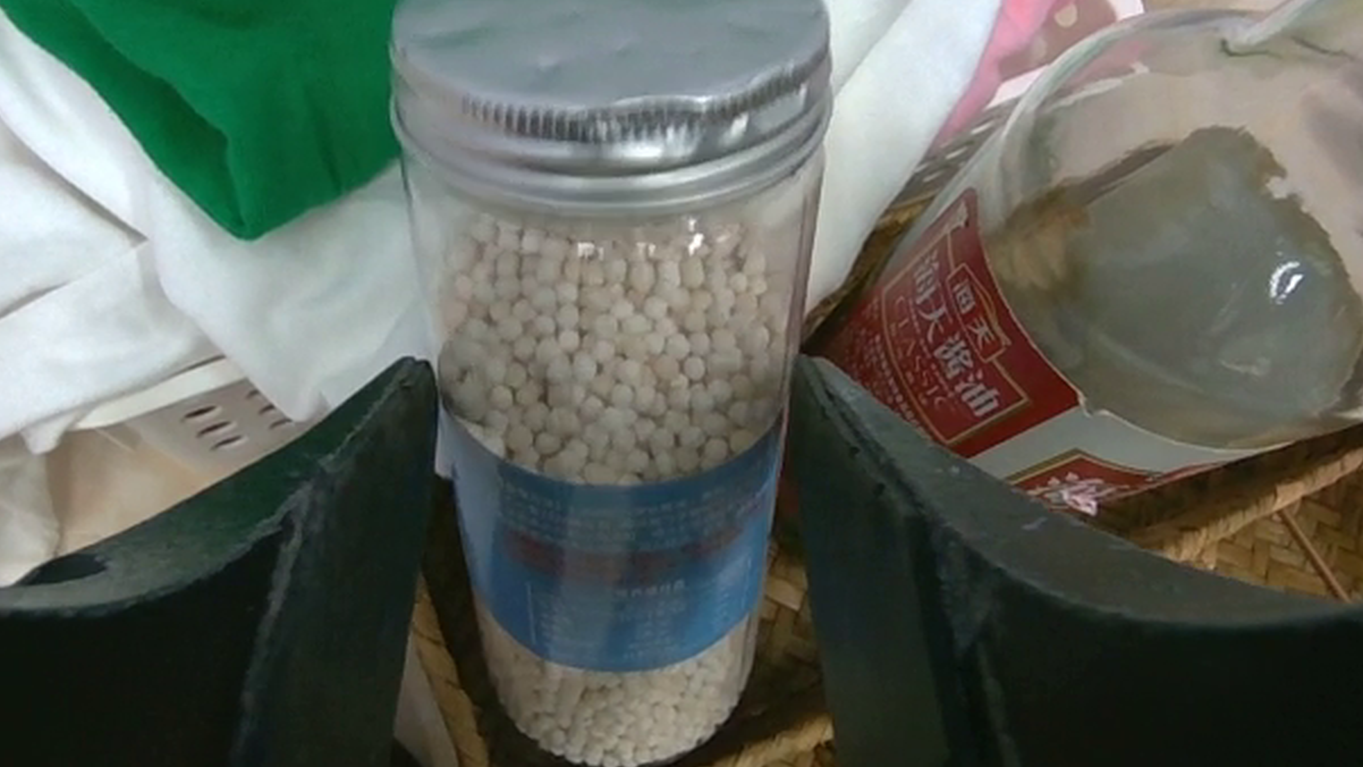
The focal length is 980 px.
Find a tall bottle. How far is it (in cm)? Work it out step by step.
Position in the image: (1164, 293)
Endpoints: (1154, 13), (1346, 425)
Apparent span = √((1346 − 1154)² + (425 − 13)²) = 455 px
Physical span ≈ 6.1 cm
Depth = focal length × physical span / apparent span = 980 × 6.1 / 455 = 13.1 cm
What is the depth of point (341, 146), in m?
0.182
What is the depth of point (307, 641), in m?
0.084
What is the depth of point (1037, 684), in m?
0.062
